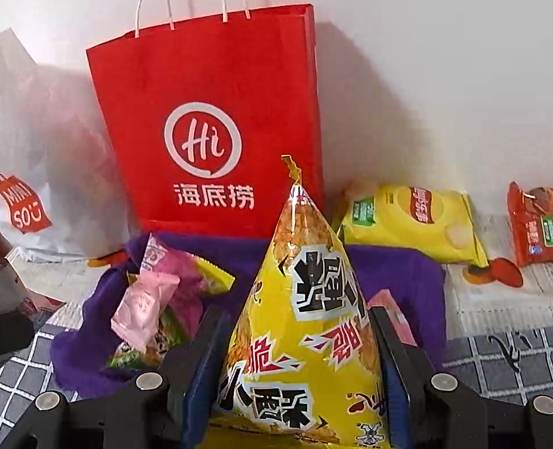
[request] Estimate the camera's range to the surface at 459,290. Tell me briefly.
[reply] Maybe 0.348 m.
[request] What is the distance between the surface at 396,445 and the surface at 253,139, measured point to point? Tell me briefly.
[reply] About 0.294 m, straight-line.
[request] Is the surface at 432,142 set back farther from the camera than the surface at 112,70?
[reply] yes
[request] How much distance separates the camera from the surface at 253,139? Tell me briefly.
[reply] It's about 0.325 m away.
